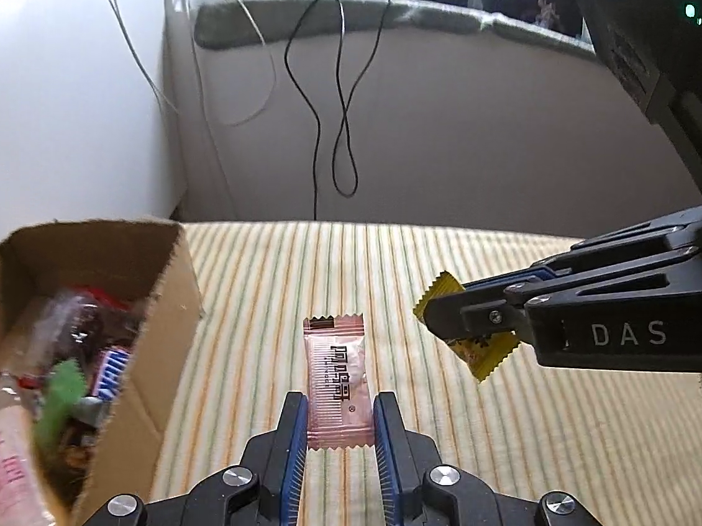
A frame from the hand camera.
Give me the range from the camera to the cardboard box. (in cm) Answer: 16.3 cm, roughly.
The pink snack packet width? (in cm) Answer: Somewhere near 2.0 cm.
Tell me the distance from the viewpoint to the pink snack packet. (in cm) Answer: That's 12.3 cm.
